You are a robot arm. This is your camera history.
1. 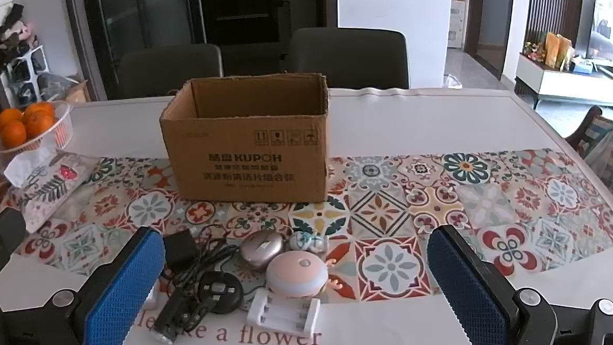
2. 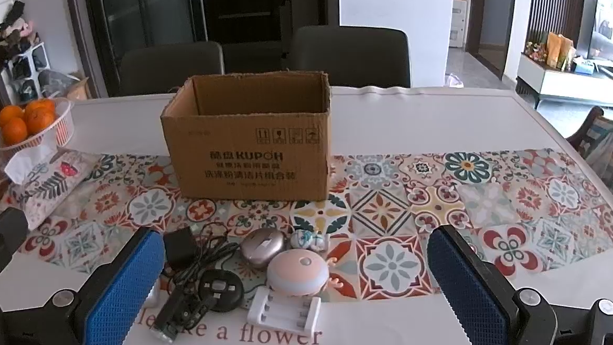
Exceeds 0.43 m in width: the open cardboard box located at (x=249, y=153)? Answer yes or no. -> No
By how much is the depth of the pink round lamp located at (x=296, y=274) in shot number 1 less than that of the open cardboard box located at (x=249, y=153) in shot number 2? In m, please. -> 0.091 m
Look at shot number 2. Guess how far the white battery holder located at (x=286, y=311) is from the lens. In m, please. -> Approx. 0.328 m
